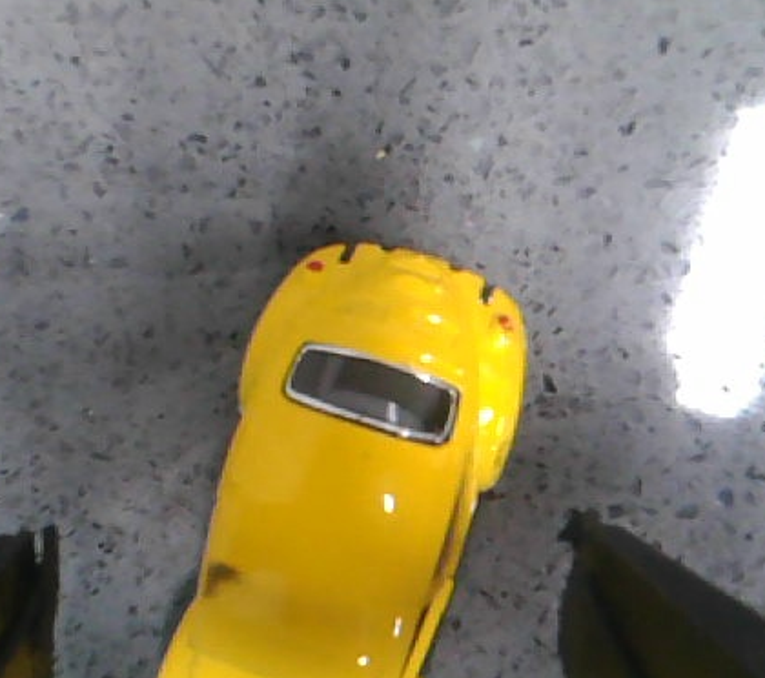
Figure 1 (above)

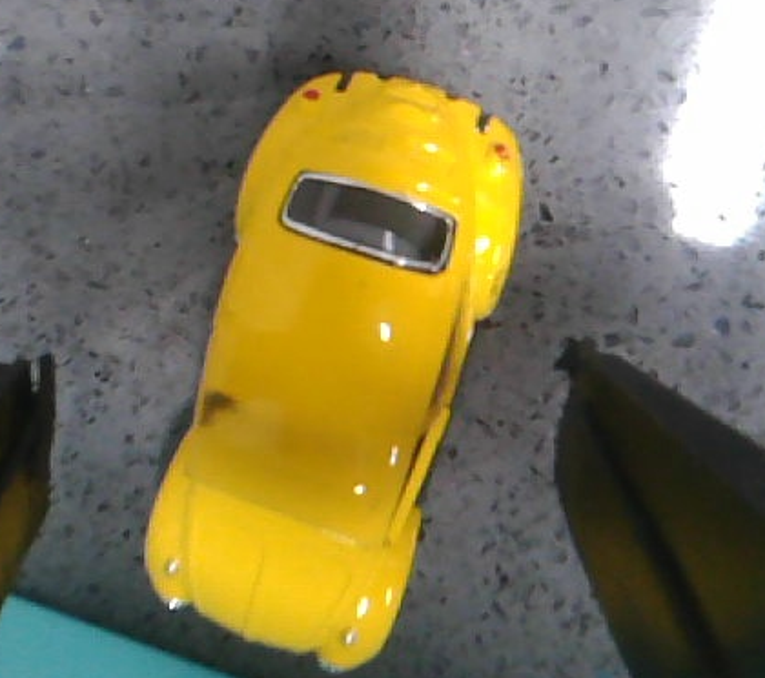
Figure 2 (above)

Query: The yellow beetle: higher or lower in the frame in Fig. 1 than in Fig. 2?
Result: Lower
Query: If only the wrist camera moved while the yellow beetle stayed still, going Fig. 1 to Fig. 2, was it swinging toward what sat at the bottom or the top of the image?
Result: The bottom
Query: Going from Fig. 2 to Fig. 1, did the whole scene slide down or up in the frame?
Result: Down
